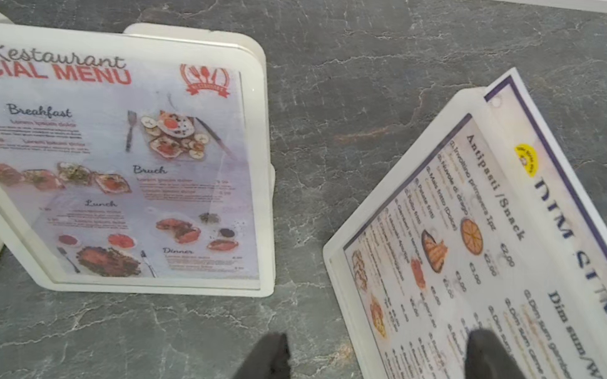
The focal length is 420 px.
> Measure how much further back the SPECIAL MENU sheet at [87, 151] is relative to the DIM SUM INN menu at [575, 242].
A: 0.097 m B: 0.143 m C: 0.065 m
A
> The spot at pixel [220, 203] farther than the spot at pixel [516, 266] by?
A: 0.102 m B: 0.040 m C: 0.025 m D: 0.064 m
A
> Give me the depth of the spot at pixel [122, 42].
A: 0.418 m B: 0.184 m C: 0.277 m
B
> If you measured from the camera, would the spot at pixel [521, 266] or the spot at pixel [204, 278] be closer?
A: the spot at pixel [521, 266] B: the spot at pixel [204, 278]
A
